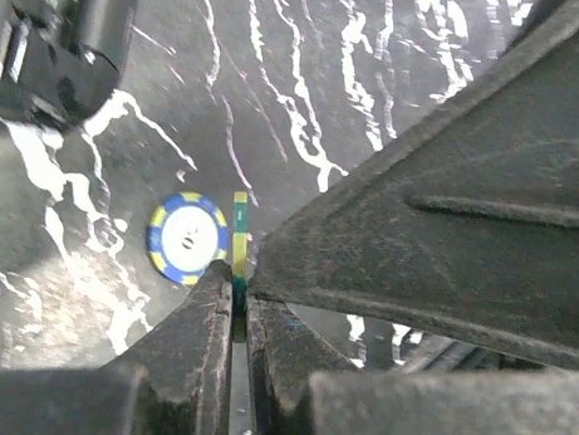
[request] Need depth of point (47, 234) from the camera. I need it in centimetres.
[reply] I'd estimate 19.5 centimetres.
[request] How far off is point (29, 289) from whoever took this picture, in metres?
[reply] That's 0.191 metres.
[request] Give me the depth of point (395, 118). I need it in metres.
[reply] Estimated at 0.340 metres.
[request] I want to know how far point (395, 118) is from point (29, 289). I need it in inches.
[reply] Roughly 9.2 inches in a straight line.
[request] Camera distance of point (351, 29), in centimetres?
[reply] 31.2 centimetres from the camera.
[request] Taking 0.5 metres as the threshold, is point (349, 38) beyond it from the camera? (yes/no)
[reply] no
